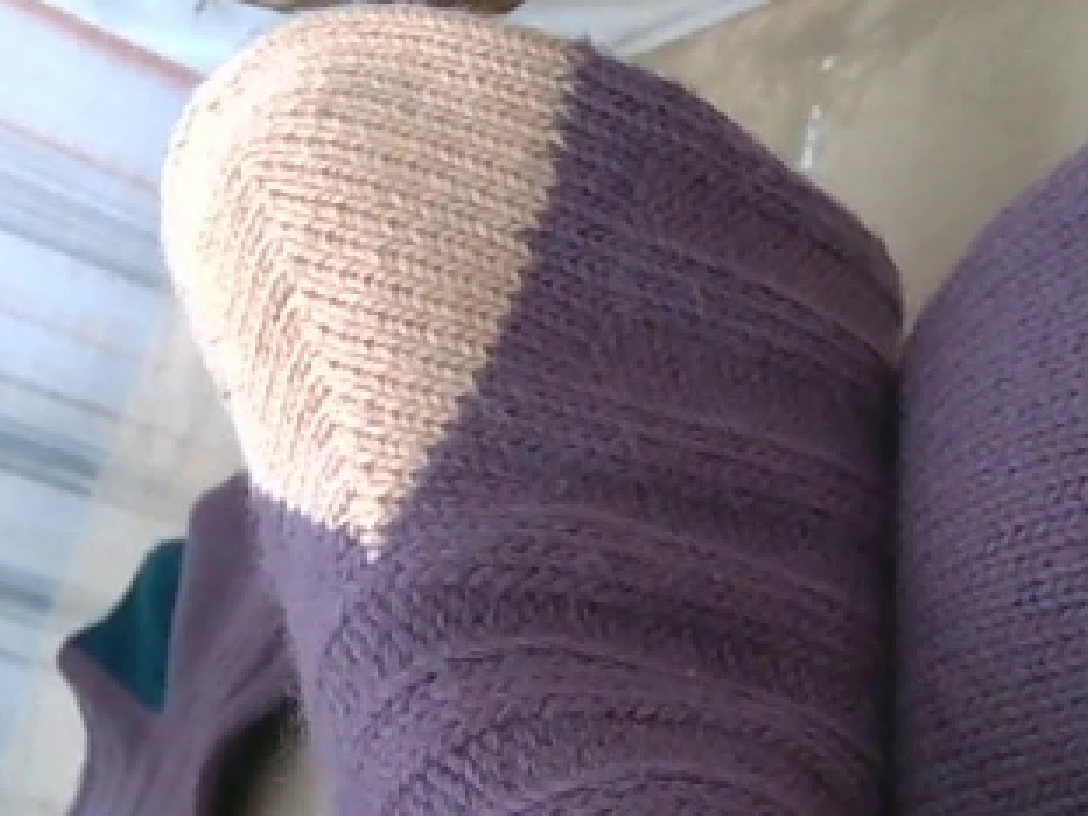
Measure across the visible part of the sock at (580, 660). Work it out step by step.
True span ≈ 4.2 cm
Edge pixels: (311, 737), (886, 574)
Span in pixels = √((886 − 311)² + (737 − 574)²) = 598 px
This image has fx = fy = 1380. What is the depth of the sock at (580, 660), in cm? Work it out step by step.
Depth = focal length × true span ÷ span in pixels = 1380 × 4.2 ÷ 598 = 9.7 cm
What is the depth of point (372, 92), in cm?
9.1
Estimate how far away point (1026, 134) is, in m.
0.13
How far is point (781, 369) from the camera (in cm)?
9.9
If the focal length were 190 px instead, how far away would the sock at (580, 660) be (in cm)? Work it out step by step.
Depth = focal length × true span ÷ span in pixels = 190 × 4.2 ÷ 598 = 1.3 cm
